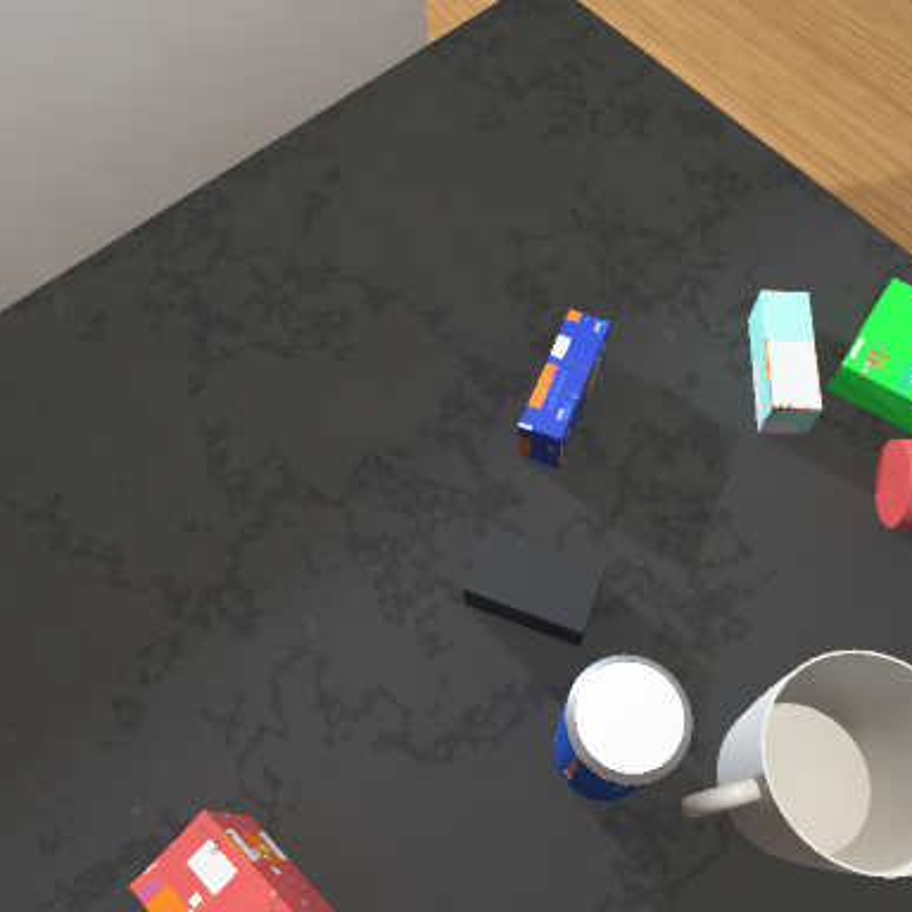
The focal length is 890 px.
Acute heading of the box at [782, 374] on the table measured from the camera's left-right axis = 86 deg
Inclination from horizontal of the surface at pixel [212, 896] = 0 deg
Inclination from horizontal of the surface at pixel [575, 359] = 0 deg
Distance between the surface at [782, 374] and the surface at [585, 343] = 4.8 inches
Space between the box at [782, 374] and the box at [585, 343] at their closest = 3.8 inches
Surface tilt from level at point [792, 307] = 0 deg
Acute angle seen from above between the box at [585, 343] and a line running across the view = 67 deg
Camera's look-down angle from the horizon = 66 deg
